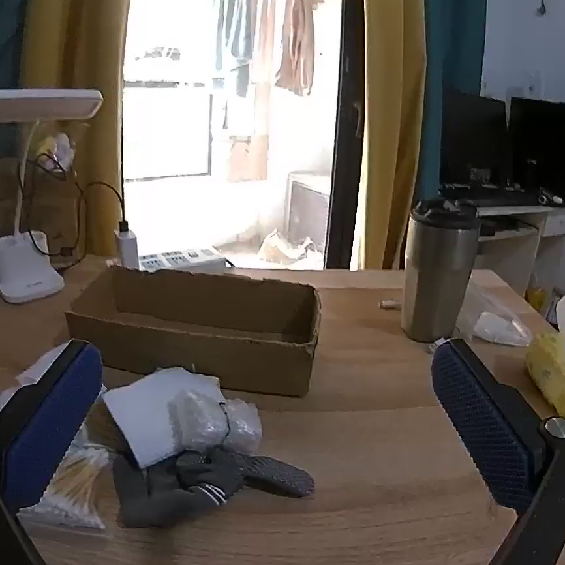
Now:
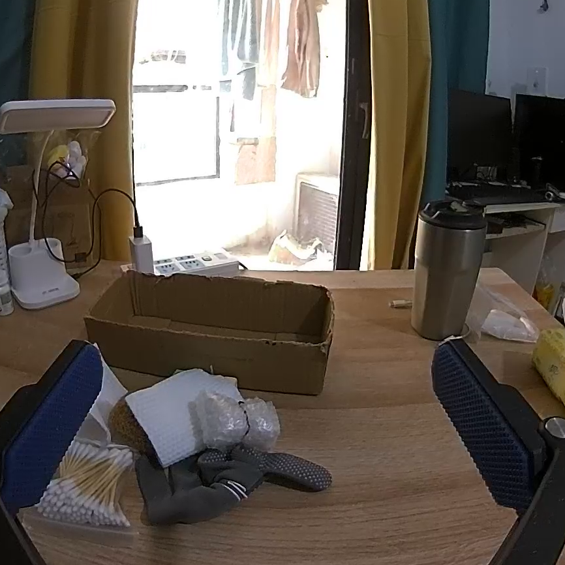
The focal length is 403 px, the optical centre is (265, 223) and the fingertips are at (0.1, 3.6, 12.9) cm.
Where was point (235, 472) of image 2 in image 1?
[214, 476]
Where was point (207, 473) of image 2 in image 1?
[185, 476]
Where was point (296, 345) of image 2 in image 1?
[281, 345]
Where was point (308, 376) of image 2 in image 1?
[293, 377]
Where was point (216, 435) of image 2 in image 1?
[195, 436]
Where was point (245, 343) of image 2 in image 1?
[228, 342]
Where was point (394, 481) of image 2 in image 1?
[379, 487]
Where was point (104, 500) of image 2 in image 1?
[79, 501]
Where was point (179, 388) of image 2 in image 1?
[158, 387]
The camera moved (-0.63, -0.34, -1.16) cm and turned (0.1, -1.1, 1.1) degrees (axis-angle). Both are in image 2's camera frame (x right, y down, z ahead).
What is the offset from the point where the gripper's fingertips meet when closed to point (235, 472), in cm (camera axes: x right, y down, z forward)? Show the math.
Match in image 1: (214, 476)
Lens distortion: too large to triangulate
Depth by eye ≈ 25.4 cm
Right of the camera ≈ -2.2 cm
Down from the camera ≈ 18.3 cm
From the fingertips = (right, down, depth) - fingertips = (-2.2, 18.3, 25.4) - (0.1, 3.6, 12.9) = (-2.3, 14.7, 12.5) cm
Between the fingers? no
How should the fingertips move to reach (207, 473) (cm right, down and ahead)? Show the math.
Match in image 1: (185, 476)
Lens distortion: too large to triangulate
Depth by eye ≈ 26.0 cm
Right of the camera ≈ -4.4 cm
Down from the camera ≈ 19.0 cm
From the fingertips = (right, down, depth) - fingertips = (-4.4, 19.0, 26.0) - (0.1, 3.6, 12.9) = (-4.5, 15.4, 13.1) cm
Between the fingers? no
